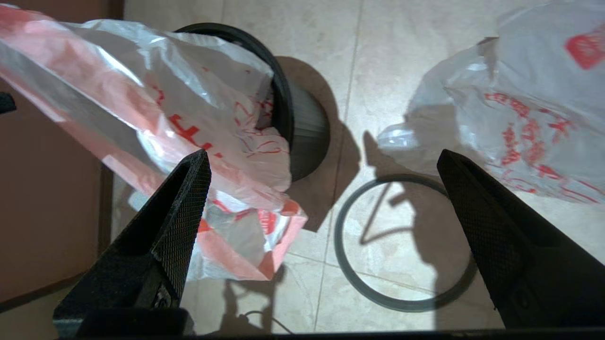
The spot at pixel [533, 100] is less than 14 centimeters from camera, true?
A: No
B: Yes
A: No
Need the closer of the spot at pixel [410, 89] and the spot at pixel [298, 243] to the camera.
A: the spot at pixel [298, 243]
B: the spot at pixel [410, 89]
B: the spot at pixel [410, 89]
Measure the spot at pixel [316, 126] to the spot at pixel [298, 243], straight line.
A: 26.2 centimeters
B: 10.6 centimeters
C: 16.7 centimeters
A: 26.2 centimeters
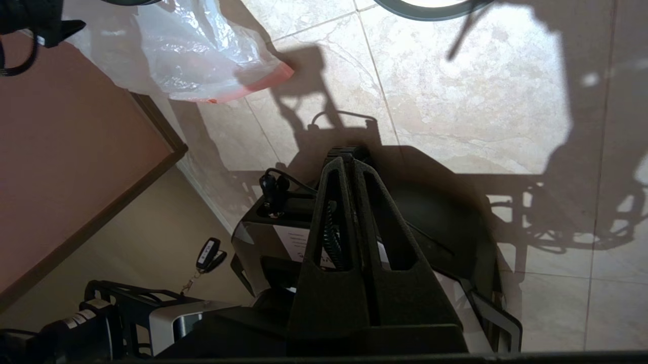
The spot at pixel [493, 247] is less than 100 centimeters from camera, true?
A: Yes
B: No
A: Yes
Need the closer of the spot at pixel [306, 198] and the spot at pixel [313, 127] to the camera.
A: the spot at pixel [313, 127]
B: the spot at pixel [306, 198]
B: the spot at pixel [306, 198]
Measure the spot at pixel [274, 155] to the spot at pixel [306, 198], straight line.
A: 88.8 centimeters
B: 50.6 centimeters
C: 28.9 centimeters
C: 28.9 centimeters
